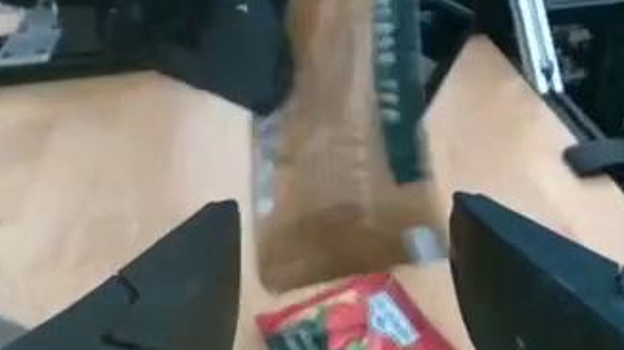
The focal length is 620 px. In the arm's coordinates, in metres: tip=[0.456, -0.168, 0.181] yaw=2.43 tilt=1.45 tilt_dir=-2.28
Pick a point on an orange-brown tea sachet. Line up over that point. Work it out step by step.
Orange-brown tea sachet: at (332, 117)
Going straight down, the gripper lands at: (340, 211)
Offset right in the picture ~ -0.001 m
Offset up in the picture ~ 0.016 m
Picture right, in the arm's axes = (cos(yaw), sin(yaw)) = (cos(2.43), sin(2.43)) = (-0.757, 0.653)
Picture up, in the arm's axes = (-sin(yaw), cos(yaw)) = (-0.653, -0.757)
Move = offset right * picture right + offset up * picture up = -0.001 * (-0.757, 0.653) + 0.016 * (-0.653, -0.757) = (-0.010, -0.013) m
Goal = tip + move = (0.456, -0.168) + (-0.010, -0.013) = (0.446, -0.181) m
Length of the move = sqrt((-0.010)**2 + (-0.013)**2) = 0.016 m
Already lined up (within 0.02 m)? 0.016 < 0.02, so yes
